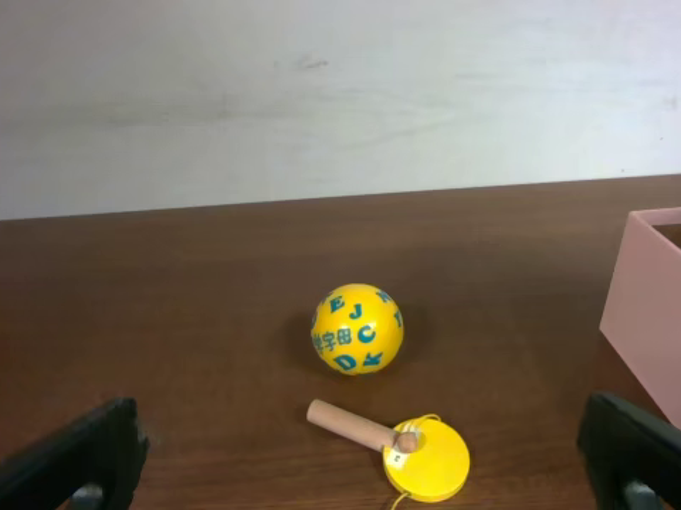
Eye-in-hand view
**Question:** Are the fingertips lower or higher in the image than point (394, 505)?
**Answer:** higher

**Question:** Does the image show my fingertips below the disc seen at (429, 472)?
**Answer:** no

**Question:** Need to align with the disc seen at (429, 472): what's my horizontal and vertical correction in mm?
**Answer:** 36 to the right and 149 down

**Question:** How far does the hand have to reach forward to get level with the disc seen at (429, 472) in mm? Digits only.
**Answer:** 106

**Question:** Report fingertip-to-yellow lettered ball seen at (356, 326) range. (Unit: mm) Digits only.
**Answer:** 207

